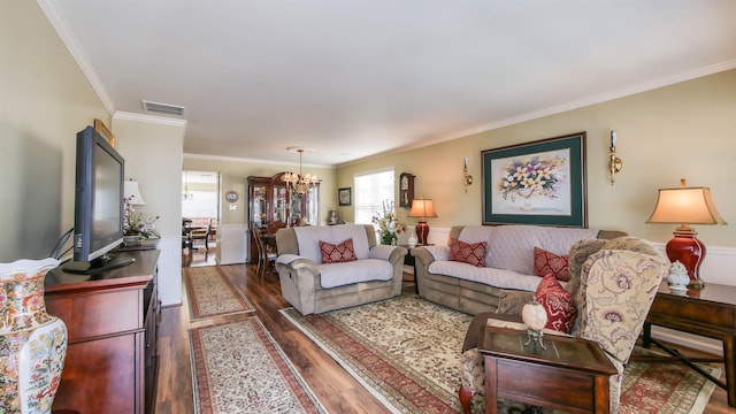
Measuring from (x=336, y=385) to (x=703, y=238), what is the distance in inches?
132

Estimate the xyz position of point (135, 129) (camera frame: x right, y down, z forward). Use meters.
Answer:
(-2.93, -0.98, 3.82)

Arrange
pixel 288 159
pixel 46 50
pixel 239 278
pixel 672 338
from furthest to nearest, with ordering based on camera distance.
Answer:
1. pixel 288 159
2. pixel 239 278
3. pixel 672 338
4. pixel 46 50

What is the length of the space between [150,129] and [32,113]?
245 cm

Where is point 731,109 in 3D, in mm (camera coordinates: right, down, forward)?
(3033, -810, 2525)

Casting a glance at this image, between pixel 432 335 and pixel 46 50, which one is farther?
pixel 432 335

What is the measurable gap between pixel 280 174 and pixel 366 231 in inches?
135

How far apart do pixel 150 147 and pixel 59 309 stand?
10.4 feet

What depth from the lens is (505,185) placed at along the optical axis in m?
4.10

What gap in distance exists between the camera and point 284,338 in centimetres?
287

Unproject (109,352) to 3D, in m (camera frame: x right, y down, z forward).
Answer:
(-1.21, 0.68, 1.42)

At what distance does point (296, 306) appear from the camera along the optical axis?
3.59 m

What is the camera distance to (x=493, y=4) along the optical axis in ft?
5.89

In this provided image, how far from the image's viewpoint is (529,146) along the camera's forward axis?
383 centimetres

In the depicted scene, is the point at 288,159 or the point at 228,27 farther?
the point at 288,159

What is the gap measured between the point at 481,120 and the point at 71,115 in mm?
4199

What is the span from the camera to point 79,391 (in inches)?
54.6

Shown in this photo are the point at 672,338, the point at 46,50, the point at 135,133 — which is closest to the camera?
the point at 46,50

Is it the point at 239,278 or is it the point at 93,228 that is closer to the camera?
the point at 93,228

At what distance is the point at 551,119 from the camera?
12.1 ft

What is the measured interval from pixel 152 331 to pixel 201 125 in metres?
3.01

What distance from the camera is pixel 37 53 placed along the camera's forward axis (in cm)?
171

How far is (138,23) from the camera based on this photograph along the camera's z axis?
1.95 m
